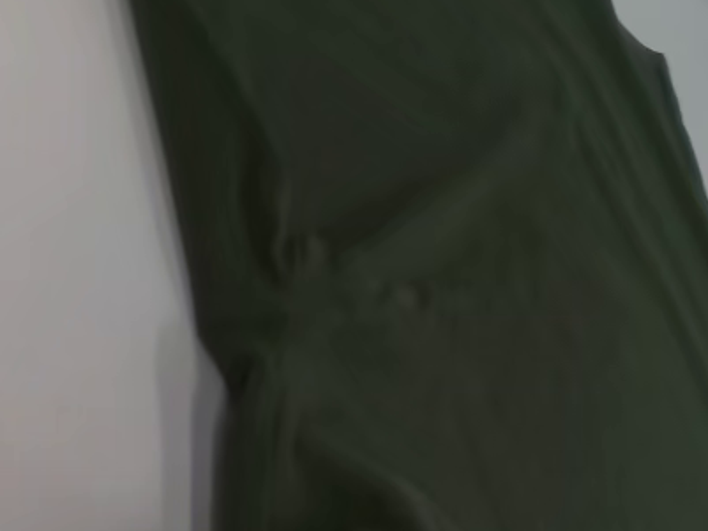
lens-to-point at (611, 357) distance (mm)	487
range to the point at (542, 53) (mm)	621
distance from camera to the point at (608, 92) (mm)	688
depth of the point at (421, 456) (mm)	330
